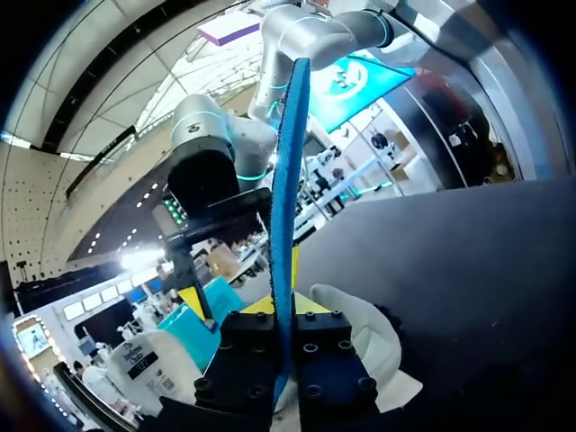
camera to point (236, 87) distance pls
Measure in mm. That's 4731 mm.
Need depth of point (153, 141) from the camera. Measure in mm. Estimated at 4696 mm.
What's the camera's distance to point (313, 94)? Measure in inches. About 47.1 in from the camera.
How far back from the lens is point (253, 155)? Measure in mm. 331 mm.
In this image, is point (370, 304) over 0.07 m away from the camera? yes
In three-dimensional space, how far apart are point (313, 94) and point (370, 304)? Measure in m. About 1.482 m.
